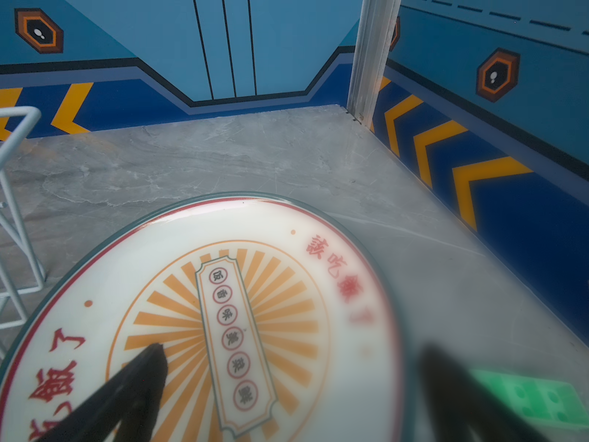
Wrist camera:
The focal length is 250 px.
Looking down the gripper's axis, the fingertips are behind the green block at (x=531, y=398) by two centimetres.
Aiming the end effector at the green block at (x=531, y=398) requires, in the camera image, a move down.
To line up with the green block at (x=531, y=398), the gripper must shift right.
